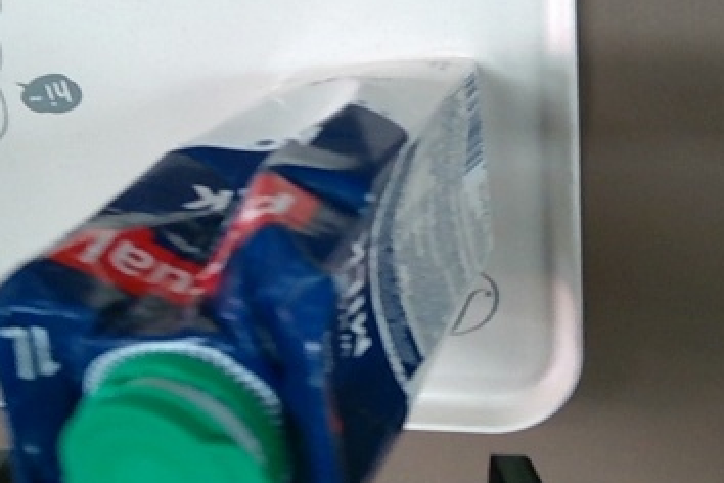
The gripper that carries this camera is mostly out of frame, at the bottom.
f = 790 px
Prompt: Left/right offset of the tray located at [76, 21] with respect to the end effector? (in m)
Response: left 0.080 meters

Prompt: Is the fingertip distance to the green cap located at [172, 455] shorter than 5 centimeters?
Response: no

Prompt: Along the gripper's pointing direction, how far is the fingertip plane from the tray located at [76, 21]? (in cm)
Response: 15.6 centimeters

